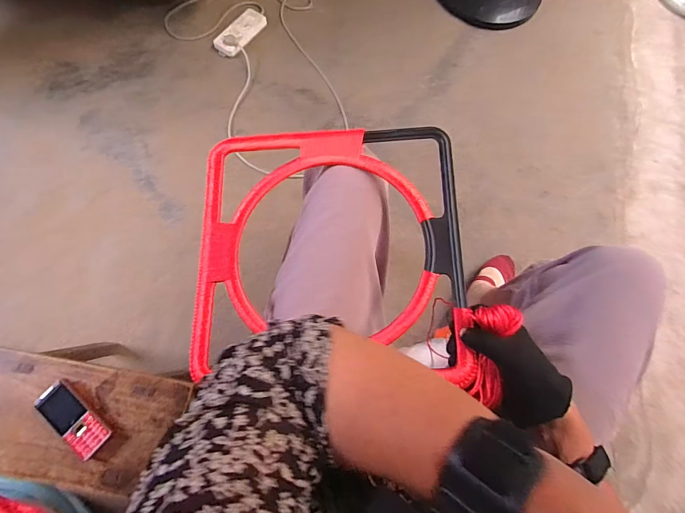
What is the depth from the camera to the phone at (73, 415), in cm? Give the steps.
Opposite edges: (44, 391), (99, 448)
Real size across the view ≈ 12.6 cm
Size in the image = √((99 − 44)² + (448 − 391)²) = 79 px
Focal length ≈ 380 px
Depth = focal length × real size / size in the image = 380 × 12.6 / 79 = 60.6 cm
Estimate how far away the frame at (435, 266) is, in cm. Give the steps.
Opposite edges: (198, 253), (461, 253)
Real size across the view ≈ 33.6 cm
Size in the image = 461 − 198 = 263 px
Depth = focal length × real size / size in the image = 380 × 33.6 / 263 = 48.5 cm
